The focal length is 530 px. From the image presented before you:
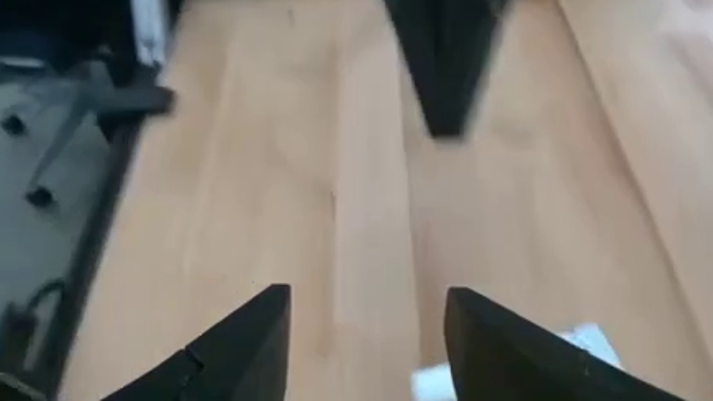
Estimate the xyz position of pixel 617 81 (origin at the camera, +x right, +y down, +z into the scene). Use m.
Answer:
(0.184, -0.084, 0.387)

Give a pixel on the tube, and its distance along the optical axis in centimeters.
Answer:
(436, 387), 24.7 centimeters

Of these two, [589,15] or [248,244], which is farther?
[589,15]

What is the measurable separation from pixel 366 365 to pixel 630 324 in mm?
135

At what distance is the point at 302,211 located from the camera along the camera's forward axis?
33.6 centimetres

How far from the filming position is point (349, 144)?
1.211ft

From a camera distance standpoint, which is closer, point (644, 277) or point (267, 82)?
point (644, 277)

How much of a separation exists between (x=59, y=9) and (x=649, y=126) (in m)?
0.54

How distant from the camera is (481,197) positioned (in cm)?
33.2

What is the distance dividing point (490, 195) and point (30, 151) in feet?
5.34

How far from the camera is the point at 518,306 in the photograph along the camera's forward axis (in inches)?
11.20

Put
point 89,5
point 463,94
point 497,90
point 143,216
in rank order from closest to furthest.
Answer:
point 463,94 → point 143,216 → point 497,90 → point 89,5

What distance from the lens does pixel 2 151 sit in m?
1.56

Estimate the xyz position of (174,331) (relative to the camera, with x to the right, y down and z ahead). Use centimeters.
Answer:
(-10.2, 7.3, 29.0)

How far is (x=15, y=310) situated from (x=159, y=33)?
0.892ft

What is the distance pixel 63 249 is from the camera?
1.084ft

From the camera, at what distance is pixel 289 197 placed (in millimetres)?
344

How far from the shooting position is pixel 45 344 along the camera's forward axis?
287mm
